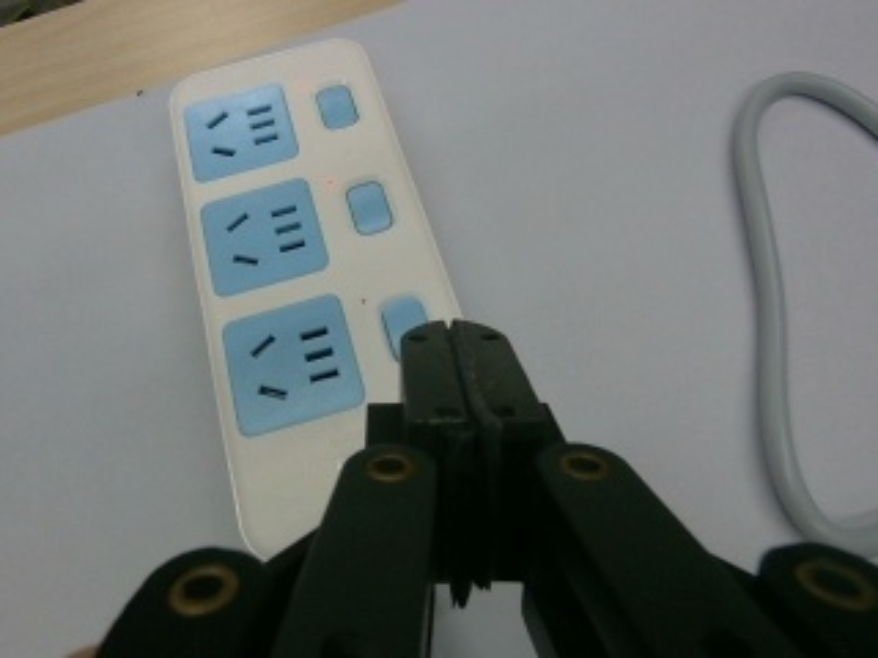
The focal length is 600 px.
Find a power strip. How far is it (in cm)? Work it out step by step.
Position in the image: (322, 278)
Endpoints: (205, 313), (443, 274)
Size in the image = √((443 - 205)² + (313 - 274)²) = 241 px
Actual size ≈ 6.8 cm
Distance = focal length · actual size / size in the image = 600 · 6.8 / 241 = 16.9 cm
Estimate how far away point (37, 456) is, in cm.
18.5
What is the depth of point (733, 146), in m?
0.213
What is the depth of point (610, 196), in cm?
21.0
